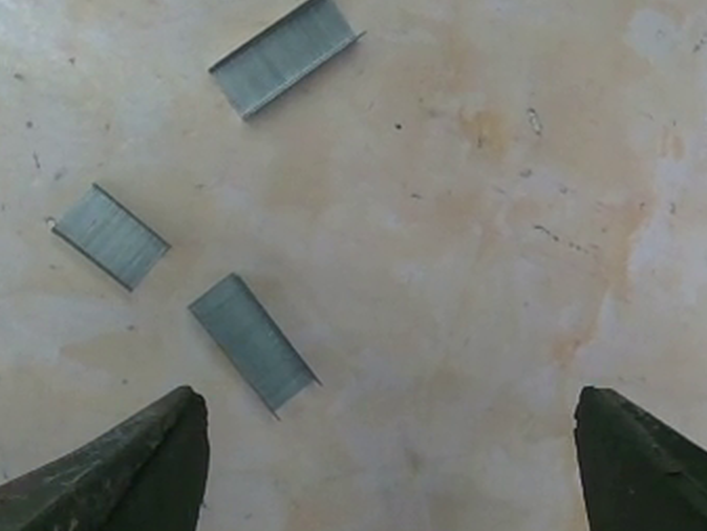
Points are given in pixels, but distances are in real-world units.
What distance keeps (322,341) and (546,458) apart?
0.072 meters

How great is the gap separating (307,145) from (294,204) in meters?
0.013

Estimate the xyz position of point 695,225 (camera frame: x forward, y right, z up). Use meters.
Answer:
(0.224, 0.096, 0.011)

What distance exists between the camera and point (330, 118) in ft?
0.620

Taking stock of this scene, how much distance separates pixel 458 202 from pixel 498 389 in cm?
4.9

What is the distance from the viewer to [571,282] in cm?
21.3

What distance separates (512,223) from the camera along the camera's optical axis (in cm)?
20.6

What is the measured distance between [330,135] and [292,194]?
0.052 feet

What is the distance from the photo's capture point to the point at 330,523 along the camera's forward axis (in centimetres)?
19.8

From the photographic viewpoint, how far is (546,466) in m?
0.216

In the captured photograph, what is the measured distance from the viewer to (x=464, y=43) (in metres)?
0.197

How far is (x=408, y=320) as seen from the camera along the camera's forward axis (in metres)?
0.200

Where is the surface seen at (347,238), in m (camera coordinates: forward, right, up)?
(0.193, -0.001, 0.006)

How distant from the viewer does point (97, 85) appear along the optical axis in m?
0.173

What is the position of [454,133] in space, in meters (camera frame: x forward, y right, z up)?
(0.199, 0.025, 0.032)

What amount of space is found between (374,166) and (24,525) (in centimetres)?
12.3

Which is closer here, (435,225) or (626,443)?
(626,443)

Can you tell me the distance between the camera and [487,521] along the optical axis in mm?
212

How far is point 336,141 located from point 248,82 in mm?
23

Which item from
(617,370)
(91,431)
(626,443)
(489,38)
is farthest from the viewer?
(617,370)

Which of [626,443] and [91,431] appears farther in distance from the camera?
[91,431]

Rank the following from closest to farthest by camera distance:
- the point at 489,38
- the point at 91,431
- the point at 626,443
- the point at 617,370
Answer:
1. the point at 626,443
2. the point at 91,431
3. the point at 489,38
4. the point at 617,370

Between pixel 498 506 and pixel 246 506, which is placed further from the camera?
pixel 498 506
